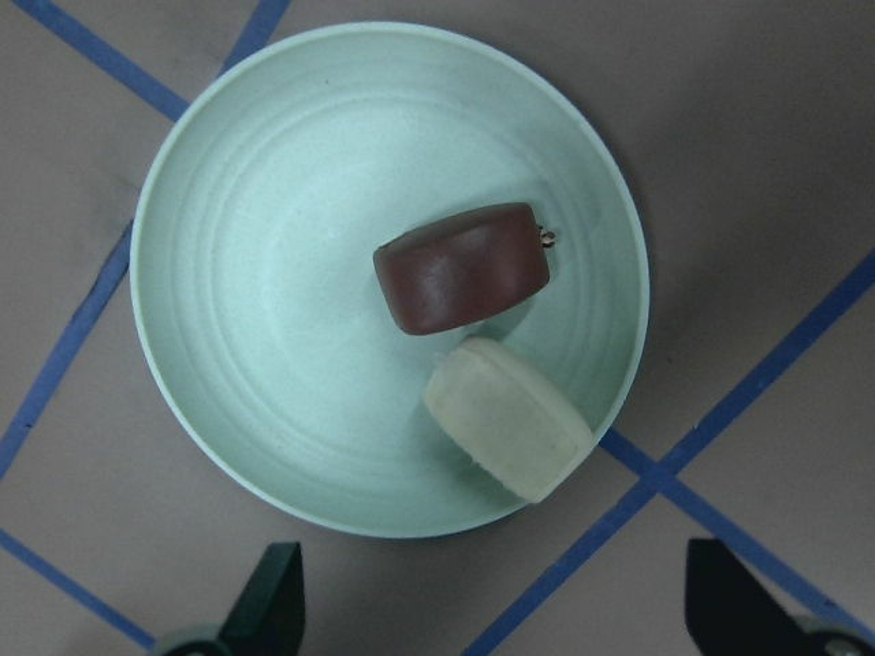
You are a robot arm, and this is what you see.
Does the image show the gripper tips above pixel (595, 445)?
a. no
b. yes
a.
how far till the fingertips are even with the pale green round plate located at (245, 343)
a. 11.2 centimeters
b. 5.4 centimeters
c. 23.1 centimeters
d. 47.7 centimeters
a.
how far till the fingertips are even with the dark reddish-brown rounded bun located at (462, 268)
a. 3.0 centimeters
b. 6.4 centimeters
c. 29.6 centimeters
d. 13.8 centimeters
b.
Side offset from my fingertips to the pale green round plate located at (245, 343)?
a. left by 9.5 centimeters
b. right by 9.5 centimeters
a.
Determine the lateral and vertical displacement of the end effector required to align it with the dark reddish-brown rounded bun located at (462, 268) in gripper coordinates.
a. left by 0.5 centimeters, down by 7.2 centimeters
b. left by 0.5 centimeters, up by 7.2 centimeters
b.
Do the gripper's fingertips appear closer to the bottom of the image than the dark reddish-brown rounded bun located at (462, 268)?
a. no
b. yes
b.
